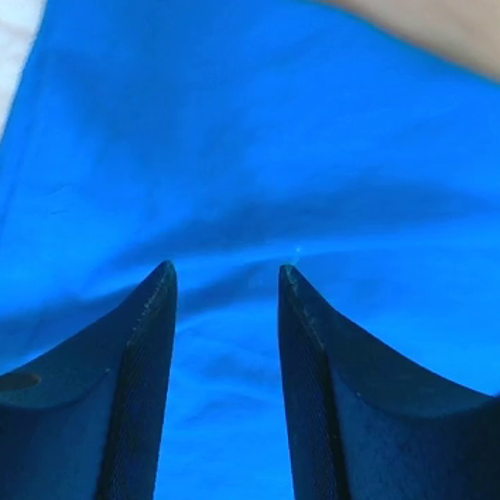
Along the tool axis, the blue cloth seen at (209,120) sits beyond the tool tip by 4 cm.
